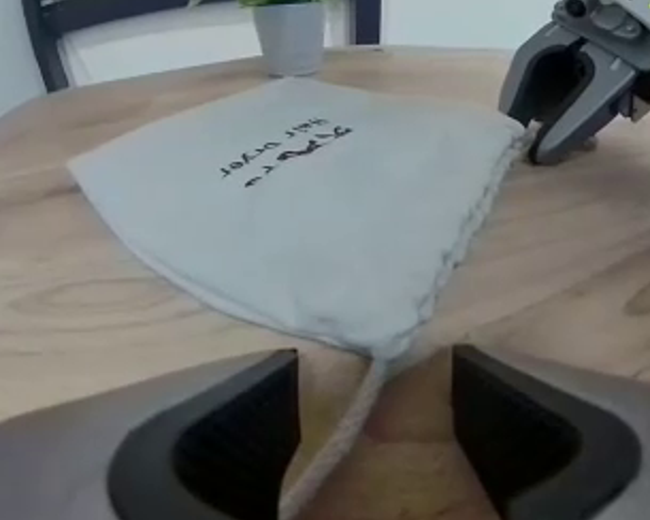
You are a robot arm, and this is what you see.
- If I'm looking through this camera, how far away is the bag at x=305, y=207?
- about 0.174 meters
- What's the distance between the point at x=133, y=52 and the bag at x=305, y=207?
- about 0.932 meters
- Depth estimate for the point at x=273, y=408, please.
- about 0.085 meters
- What's the distance from my viewpoint to the point at x=133, y=52?
- about 0.725 meters
- Guess how far the point at x=480, y=418 is from the lens.
- about 0.083 meters
- What's the camera depth reading for the point at x=322, y=244?
- about 0.157 meters
